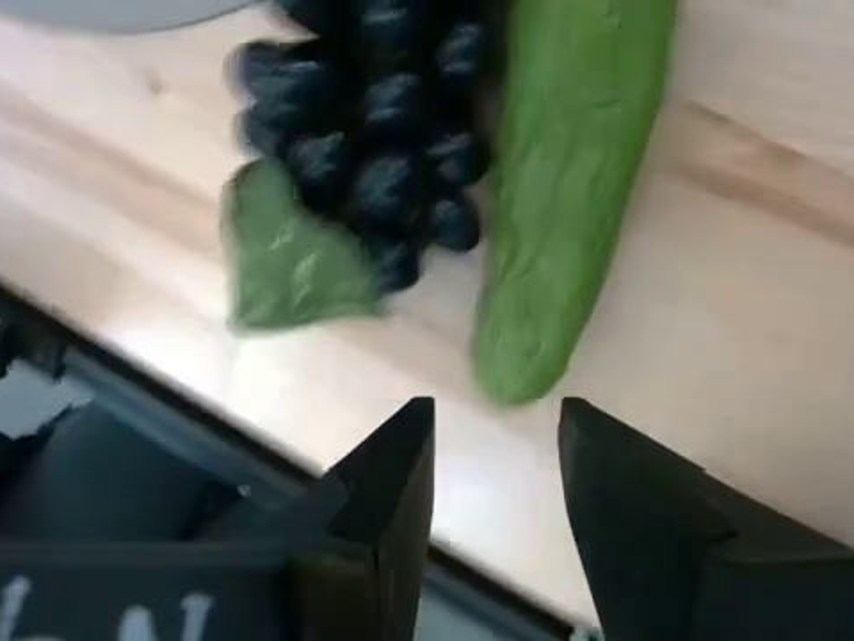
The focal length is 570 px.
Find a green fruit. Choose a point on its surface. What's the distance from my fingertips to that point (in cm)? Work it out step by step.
Where the fingertips would meet: pixel (503, 415), depth ≈ 10.9 cm
Green fruit: pixel (301, 276), depth ≈ 15.0 cm
Forward = object depth - fingertip depth = 15.0 - 10.9 = 4.1 cm
Right of the fingertips ≈ -4.9 cm
Down from the fingertips ≈ -3.0 cm
Total distance = √(forward² + right² + down²) = √(4.1² + (-4.9)² + (-3.0)²) = 7.1 cm
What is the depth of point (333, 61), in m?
0.129
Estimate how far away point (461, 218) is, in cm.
14.6
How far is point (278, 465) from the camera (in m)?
0.248
